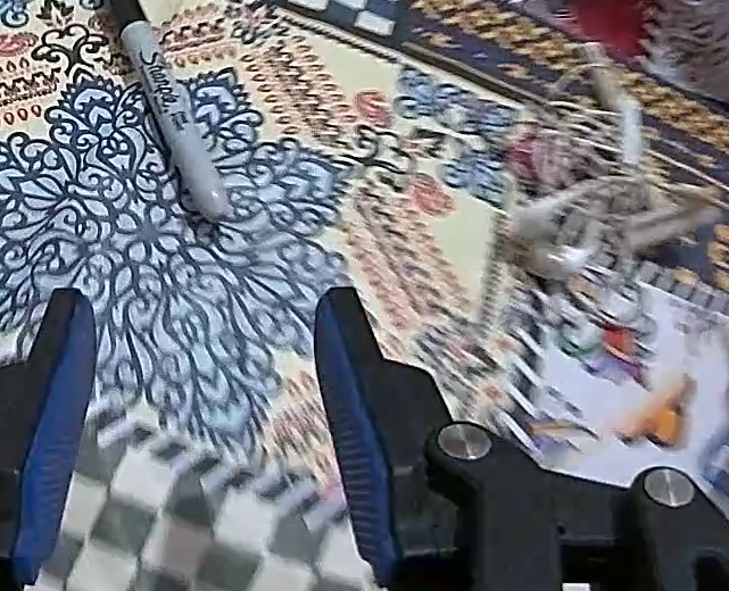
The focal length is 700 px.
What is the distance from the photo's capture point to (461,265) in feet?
0.775

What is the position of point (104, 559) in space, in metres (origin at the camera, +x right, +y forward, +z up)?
(-0.062, 0.163, -0.071)

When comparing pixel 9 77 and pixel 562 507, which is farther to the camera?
pixel 9 77

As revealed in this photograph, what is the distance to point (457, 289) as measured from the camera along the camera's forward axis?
23.2 cm

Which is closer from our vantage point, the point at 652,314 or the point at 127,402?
the point at 127,402

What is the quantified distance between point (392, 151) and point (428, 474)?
0.179m

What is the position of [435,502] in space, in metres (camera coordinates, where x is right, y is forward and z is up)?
(0.009, 0.081, -0.025)

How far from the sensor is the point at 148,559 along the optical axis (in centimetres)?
16.7

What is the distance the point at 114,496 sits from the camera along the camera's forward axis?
6.73 inches

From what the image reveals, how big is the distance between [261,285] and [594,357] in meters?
0.118

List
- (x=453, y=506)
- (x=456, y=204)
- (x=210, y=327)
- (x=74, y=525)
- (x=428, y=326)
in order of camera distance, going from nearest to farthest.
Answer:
(x=453, y=506), (x=74, y=525), (x=210, y=327), (x=428, y=326), (x=456, y=204)

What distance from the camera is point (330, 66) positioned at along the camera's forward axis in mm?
256

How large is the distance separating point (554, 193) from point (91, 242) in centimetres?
16.9

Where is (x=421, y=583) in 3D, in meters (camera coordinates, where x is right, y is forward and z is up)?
(0.008, 0.076, -0.033)

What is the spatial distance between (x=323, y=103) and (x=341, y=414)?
0.565ft

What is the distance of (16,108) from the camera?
21.0 centimetres

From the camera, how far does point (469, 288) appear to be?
0.764 ft

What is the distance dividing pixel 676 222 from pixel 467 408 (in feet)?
0.414

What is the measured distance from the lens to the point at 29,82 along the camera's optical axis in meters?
0.216

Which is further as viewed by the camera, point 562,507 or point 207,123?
point 207,123

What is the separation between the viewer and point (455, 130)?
0.857ft

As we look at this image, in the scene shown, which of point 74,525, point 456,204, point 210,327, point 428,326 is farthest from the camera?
point 456,204

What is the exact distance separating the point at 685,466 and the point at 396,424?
0.608ft
